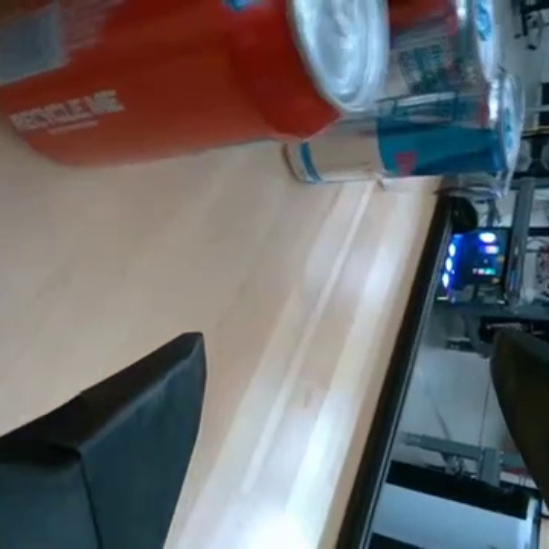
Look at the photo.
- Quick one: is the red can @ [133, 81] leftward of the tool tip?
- Yes
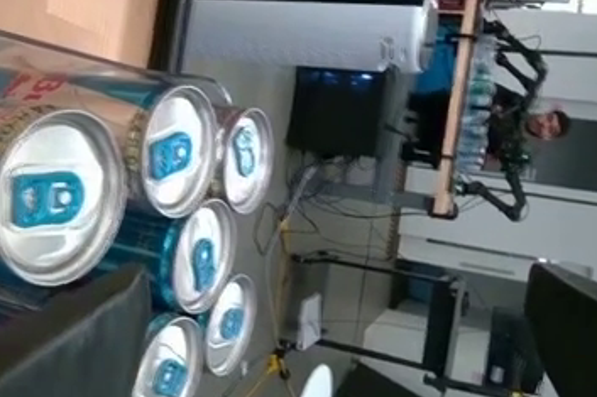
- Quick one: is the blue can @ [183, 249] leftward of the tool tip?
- Yes
